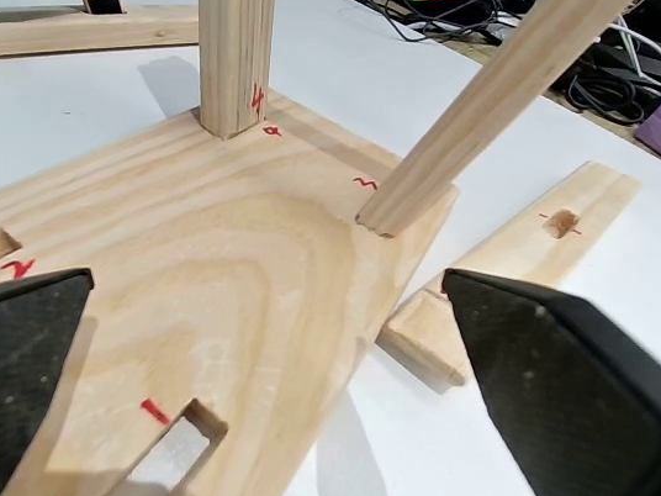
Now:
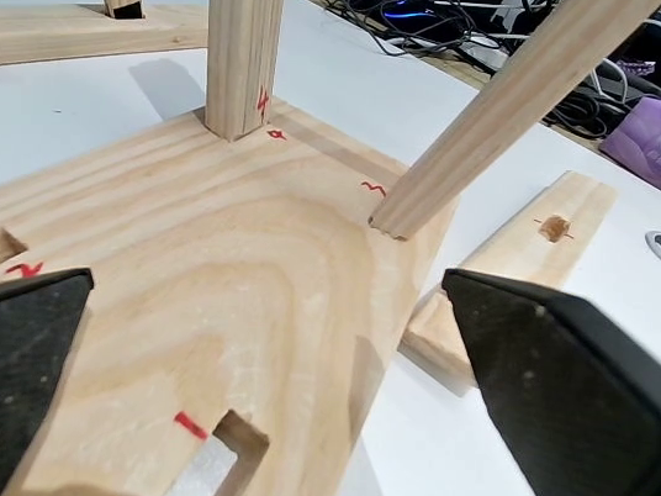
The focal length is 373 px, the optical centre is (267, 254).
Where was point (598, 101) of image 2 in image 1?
[634, 84]
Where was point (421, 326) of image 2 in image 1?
[400, 323]
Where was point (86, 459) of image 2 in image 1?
[58, 438]
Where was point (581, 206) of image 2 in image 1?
[596, 200]
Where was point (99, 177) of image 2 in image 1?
[94, 177]
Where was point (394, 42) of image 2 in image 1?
[414, 27]
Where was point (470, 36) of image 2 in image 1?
[497, 17]
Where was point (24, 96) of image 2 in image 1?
[37, 99]
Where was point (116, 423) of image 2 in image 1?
[87, 407]
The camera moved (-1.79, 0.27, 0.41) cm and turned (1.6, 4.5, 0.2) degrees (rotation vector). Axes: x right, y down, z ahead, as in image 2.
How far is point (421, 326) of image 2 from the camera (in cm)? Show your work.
Same point in image 1: (400, 323)
Lens distortion: small
Without the rotation = (400, 323) rotated by (-1.6, -4.5, -0.2) degrees = (369, 332)
Parallax in x = 369 - 421 = -52 px
Pixels from centre = 369 - 267 = 102 px
Depth = (focal length · move right - pixels from centre · move ahead) / parallax = (373 · (-1.79) - 102 · 0.41) / (-52) = (-667.67 - 41.82) / (-52) = -709.49 / (-52) = 13.6 cm
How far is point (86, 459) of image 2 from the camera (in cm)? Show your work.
Same point in image 1: (58, 438)
Lens distortion: small
Without the rotation = (58, 438) rotated by (-1.6, -4.5, -0.2) degrees = (15, 462)
Parallax in x = 15 - 86 = -71 px
Pixels from centre = 15 - 267 = -252 px
Depth = (focal length · move right - pixels from centre · move ahead) / parallax = (373 · (-1.79) - (-252) · 0.41) / (-71) = (-667.67 - (-103.32)) / (-71) = -564.35 / (-71) = 7.9 cm
